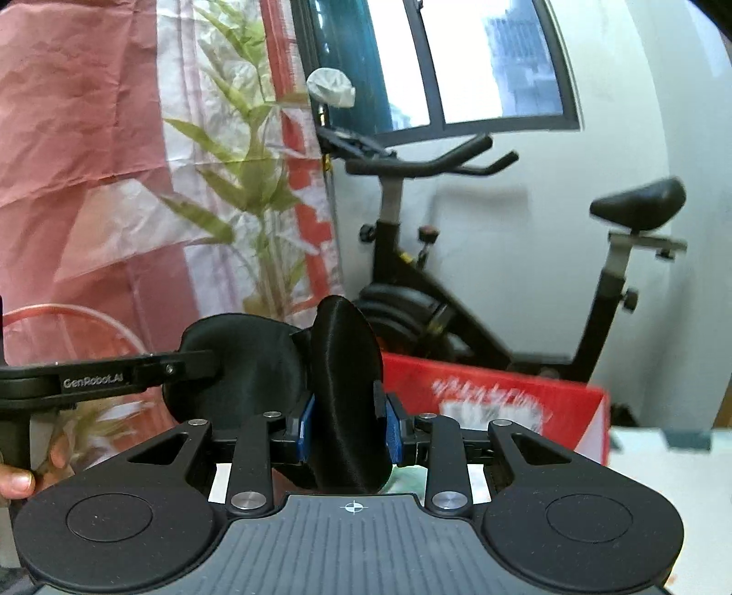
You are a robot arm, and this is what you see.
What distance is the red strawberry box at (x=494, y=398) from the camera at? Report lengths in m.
about 0.362 m
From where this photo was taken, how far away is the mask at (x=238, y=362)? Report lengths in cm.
about 20.9 cm
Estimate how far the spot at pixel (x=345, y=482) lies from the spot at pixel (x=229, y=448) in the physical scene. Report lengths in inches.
about 1.9 in
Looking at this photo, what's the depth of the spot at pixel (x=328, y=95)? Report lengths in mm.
about 1077 mm
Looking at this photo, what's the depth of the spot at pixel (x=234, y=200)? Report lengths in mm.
about 574 mm
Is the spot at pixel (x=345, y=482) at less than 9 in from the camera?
yes
